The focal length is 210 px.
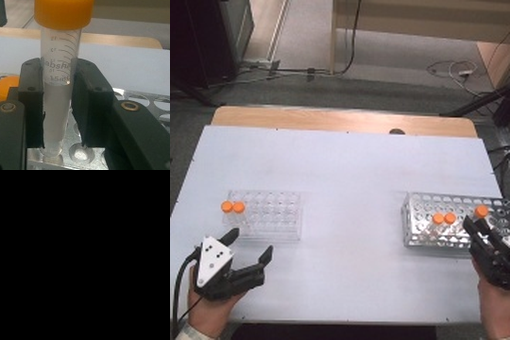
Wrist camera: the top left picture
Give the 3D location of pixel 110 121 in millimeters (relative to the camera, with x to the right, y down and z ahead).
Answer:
(9, 13, 78)

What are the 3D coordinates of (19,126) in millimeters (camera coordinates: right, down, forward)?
(-20, 13, 60)

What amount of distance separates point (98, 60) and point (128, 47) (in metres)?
0.088

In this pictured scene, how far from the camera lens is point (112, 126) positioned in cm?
7.5

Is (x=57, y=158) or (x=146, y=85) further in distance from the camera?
(x=146, y=85)

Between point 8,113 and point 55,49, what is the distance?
27 millimetres

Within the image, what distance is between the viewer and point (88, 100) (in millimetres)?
77

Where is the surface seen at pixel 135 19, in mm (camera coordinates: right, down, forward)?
(350, -469, 1548)

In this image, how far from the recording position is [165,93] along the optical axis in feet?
1.135

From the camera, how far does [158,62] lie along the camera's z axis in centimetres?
41.9

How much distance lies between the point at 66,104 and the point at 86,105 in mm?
21

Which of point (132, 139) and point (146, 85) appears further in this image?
point (146, 85)

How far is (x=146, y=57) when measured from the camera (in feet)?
1.419

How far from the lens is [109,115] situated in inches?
3.11

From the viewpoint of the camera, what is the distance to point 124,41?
527 millimetres

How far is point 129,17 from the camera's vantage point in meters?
1.543

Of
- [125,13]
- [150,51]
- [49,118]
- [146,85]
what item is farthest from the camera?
[125,13]

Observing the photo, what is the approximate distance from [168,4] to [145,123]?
5.220 feet

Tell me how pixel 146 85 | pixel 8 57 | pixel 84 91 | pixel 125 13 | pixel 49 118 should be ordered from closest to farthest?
pixel 84 91
pixel 49 118
pixel 146 85
pixel 8 57
pixel 125 13

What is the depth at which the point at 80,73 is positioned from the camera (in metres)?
0.086

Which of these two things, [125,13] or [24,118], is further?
[125,13]
